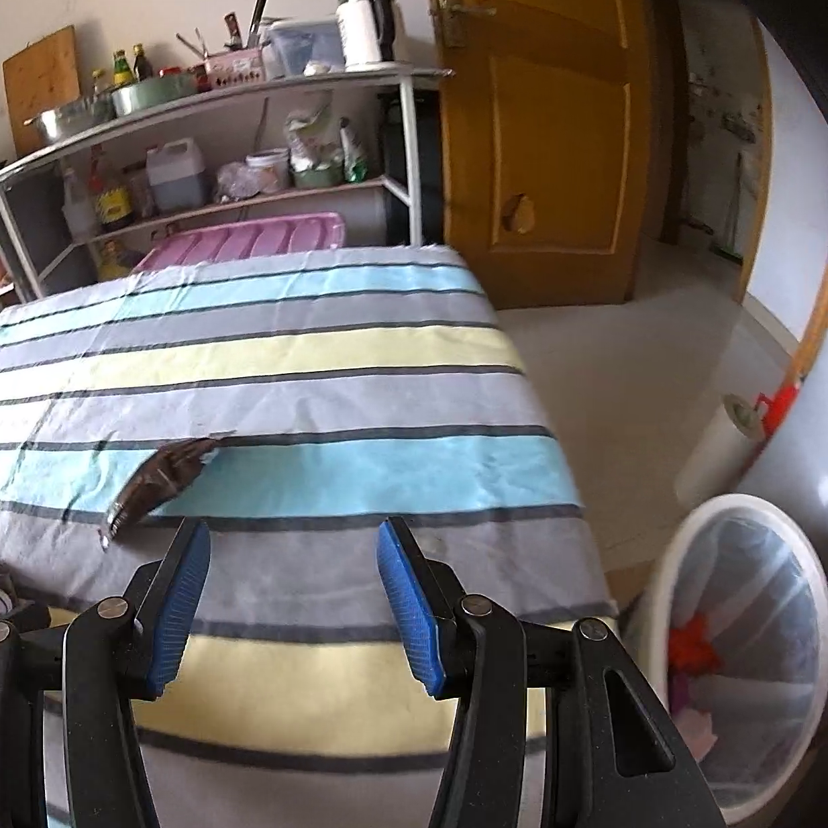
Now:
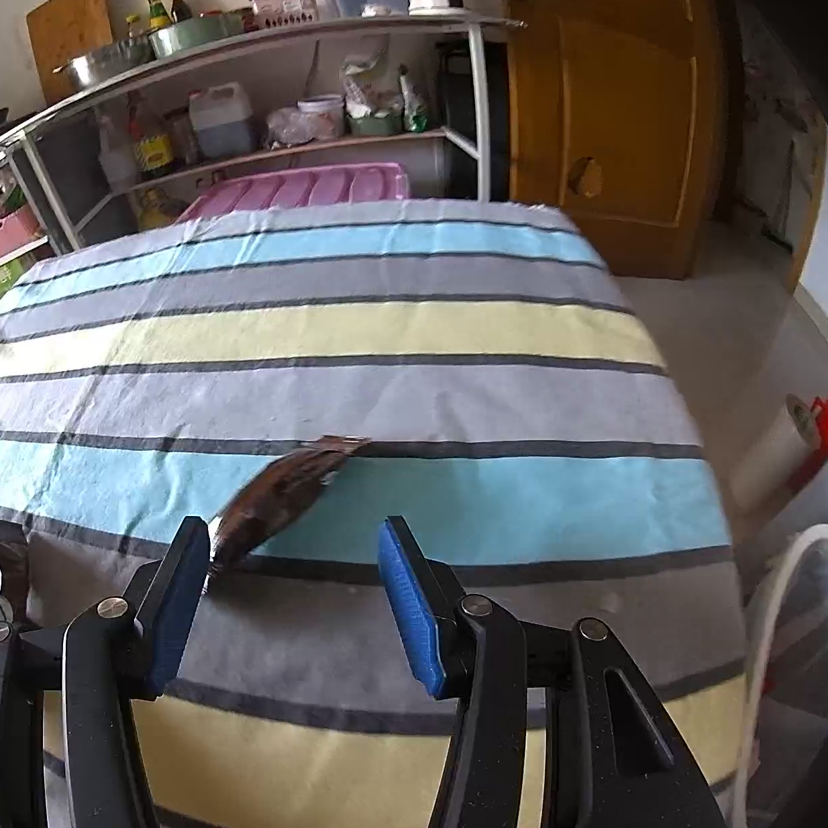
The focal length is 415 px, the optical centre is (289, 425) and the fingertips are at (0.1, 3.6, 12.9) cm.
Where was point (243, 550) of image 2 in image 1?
[142, 511]
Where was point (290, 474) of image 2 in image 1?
[175, 455]
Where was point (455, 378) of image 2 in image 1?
[316, 388]
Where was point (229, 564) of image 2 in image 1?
[130, 521]
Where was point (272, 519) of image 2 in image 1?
[164, 488]
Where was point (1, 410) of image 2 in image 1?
out of view
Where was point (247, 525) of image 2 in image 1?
[141, 491]
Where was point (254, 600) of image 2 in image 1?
[152, 545]
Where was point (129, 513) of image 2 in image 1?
[71, 493]
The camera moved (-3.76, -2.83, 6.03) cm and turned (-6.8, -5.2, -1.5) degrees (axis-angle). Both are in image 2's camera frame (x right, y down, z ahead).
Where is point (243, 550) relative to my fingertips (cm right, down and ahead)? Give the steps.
In image 1: (142, 511)
Lens distortion: small
Without the rotation = (142, 511) rotated by (6.8, 5.2, 1.5) degrees = (184, 456)
Shift in y = 456 − 550 = -94 px
Pixels from centre = 456 − 425 = 31 px
Depth = (focal length × move down − pixels from centre × move ahead) ÷ shift = (415 × (-2.83) − 31 × 6.03) ÷ (-94) = (-1174.45 − 186.93) ÷ (-94) = -1361.38 ÷ (-94) = 14.5 cm
Right of the camera ≈ -1.7 cm
Down from the camera ≈ 4.5 cm
Offset = (right, down, depth) − fingertips = (-1.7, 4.5, 14.5) − (0.1, 3.6, 12.9) = (-1.8, 0.9, 1.6) cm
Would the fingertips close on that exact spot? maybe
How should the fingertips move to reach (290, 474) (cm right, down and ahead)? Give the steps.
In image 1: (175, 455)
Lens distortion: small
Without the rotation = (175, 455) rotated by (6.8, 5.2, 1.5) degrees = (215, 403)
Shift in x = 215 − 290 = -75 px
Pixels from centre = 215 − 289 = -74 px
Depth = (focal length × move right − pixels from centre × move ahead) ÷ shift = (415 × (-3.76) − (-74) × 6.03) ÷ (-75) = (-1560.4 − (-446.22)) ÷ (-75) = -1114.18 ÷ (-75) = 14.9 cm
Right of the camera = (x − centre x) × depth ÷ focal length = (290 − 289) × 14.9 ÷ 415 = 0.0 cm
Down from the camera = (y − centre y) × depth ÷ focal length = (474 − 425) × 14.9 ÷ 415 = 1.8 cm
Offset = (right, down, depth) − fingertips = (0.0, 1.8, 14.9) − (0.1, 3.6, 12.9) = (-0.1, -1.8, 2.0) cm
Would the fingertips close on that exact spot? no
